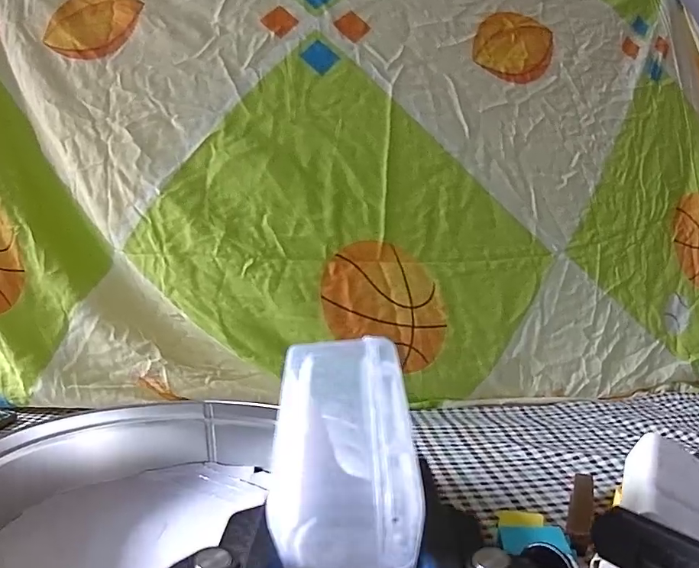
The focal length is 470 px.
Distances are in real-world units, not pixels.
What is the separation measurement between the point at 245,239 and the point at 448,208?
240 millimetres

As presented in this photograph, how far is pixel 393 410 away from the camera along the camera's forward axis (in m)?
0.086

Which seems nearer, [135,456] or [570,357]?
[135,456]

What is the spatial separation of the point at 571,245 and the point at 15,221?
2.352 feet

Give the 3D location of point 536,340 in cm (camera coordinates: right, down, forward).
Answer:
(24.8, 7.0, 58.2)

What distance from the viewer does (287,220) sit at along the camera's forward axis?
1.713 ft

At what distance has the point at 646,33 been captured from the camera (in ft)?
2.024

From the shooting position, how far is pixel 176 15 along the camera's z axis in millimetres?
493

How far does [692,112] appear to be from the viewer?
0.628m

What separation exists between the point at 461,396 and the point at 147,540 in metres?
0.435

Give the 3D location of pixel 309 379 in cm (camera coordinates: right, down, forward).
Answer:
(-0.8, 2.0, 9.5)

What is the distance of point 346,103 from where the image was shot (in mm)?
530

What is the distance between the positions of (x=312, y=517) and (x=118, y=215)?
517 mm

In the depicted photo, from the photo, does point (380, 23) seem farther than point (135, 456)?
Yes

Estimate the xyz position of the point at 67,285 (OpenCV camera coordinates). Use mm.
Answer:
(-338, -10, 491)

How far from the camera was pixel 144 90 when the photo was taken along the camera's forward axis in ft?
1.605

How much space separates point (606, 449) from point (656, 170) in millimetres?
458

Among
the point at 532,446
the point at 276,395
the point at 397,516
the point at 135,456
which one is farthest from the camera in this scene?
the point at 276,395

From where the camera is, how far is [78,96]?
0.474 meters

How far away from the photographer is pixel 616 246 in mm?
596

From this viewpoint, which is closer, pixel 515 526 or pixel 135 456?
pixel 515 526

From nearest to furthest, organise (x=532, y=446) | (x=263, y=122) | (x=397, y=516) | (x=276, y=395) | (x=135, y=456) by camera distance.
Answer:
(x=397, y=516), (x=135, y=456), (x=532, y=446), (x=263, y=122), (x=276, y=395)

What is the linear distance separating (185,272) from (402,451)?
1.576ft
